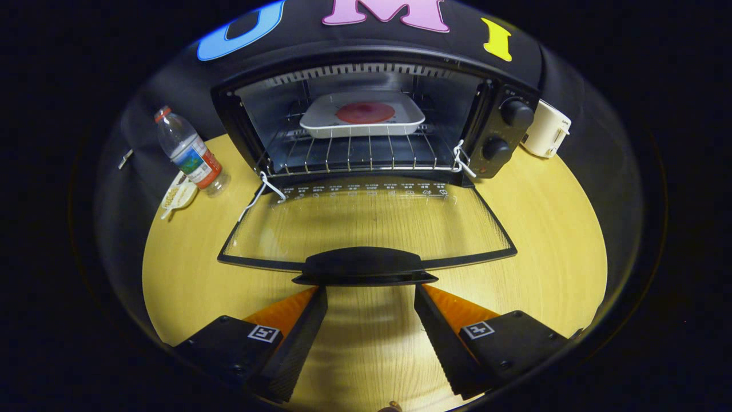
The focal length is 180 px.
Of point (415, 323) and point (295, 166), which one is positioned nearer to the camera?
point (415, 323)

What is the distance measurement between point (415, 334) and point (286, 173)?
0.251 m

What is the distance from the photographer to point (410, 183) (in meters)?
0.227

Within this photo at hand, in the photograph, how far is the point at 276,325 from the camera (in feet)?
0.239

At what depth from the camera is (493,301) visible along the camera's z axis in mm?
148

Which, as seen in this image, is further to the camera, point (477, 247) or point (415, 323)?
point (477, 247)

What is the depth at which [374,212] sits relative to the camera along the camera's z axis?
0.667 ft

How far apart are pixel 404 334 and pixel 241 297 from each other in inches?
7.12

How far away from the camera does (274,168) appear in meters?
0.205

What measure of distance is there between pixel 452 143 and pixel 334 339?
10.98 inches

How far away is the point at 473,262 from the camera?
0.562 ft

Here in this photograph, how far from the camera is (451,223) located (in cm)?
20.0

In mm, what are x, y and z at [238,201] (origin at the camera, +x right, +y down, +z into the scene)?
(-191, -12, 215)

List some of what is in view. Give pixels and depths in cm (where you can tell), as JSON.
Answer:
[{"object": "white square tray", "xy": [323, 127], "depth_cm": 21.3}, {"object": "small packet", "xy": [179, 195]}, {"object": "wire rack", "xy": [355, 157]}, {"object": "clear plastic water bottle", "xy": [192, 153]}, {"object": "white appliance", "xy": [548, 135]}, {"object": "black toaster oven", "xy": [509, 131], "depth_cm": 14.8}]

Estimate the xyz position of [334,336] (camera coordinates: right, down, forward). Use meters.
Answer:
(-0.035, 0.140, 0.131)

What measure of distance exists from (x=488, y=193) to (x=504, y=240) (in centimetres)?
8.1

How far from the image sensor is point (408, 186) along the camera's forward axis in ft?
0.736

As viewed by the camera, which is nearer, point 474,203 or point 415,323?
point 415,323
